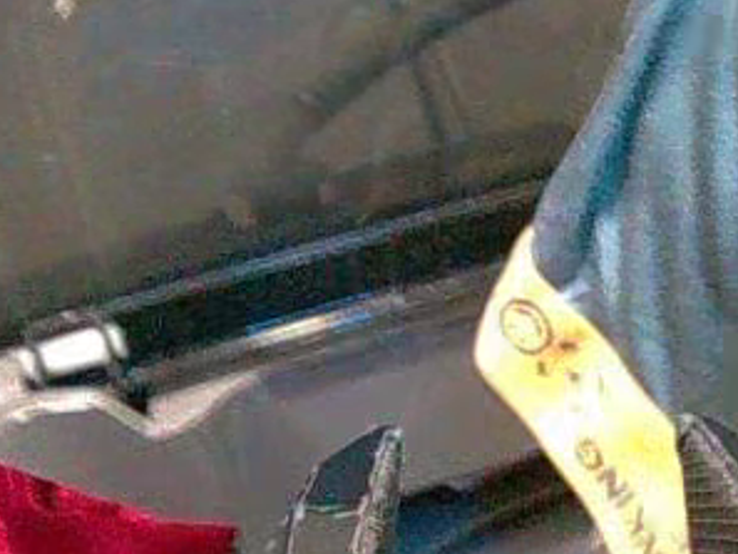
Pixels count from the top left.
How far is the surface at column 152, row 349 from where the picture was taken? 36 cm
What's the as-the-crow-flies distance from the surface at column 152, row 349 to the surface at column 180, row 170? 7 cm
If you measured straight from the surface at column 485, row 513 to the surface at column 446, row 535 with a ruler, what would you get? 2 cm
